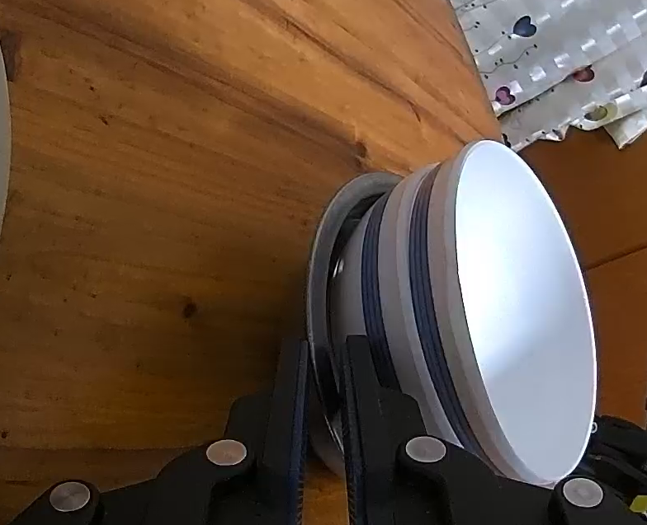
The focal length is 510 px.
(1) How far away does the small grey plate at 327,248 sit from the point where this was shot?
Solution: The camera sees the small grey plate at 327,248 at a depth of 14.2 cm.
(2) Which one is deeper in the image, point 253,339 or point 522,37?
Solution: Comparing how far point 522,37 and point 253,339 are from the camera, the farther is point 522,37.
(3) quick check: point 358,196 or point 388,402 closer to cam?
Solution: Comparing how far point 358,196 and point 388,402 are from the camera, the nearer is point 388,402.
